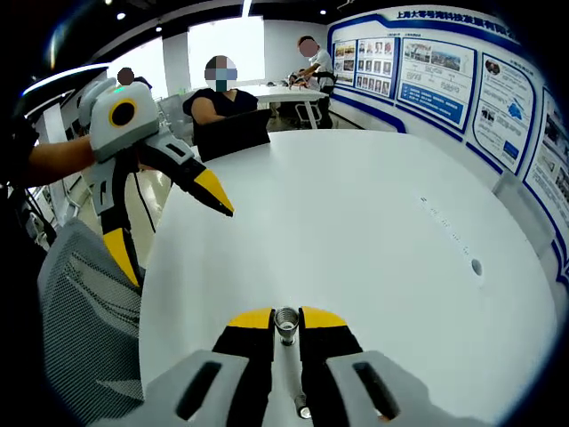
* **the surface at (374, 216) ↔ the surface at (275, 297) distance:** 9 inches
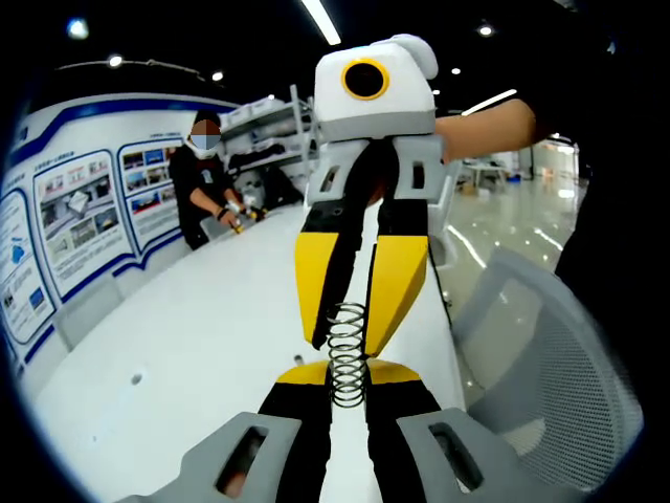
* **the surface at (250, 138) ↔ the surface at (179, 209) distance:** 96 inches
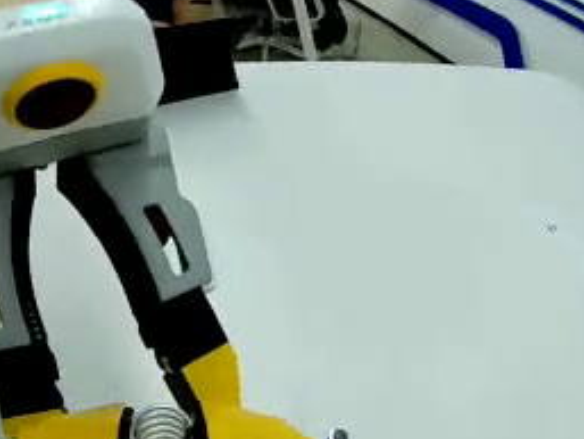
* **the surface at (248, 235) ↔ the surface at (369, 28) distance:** 148 inches
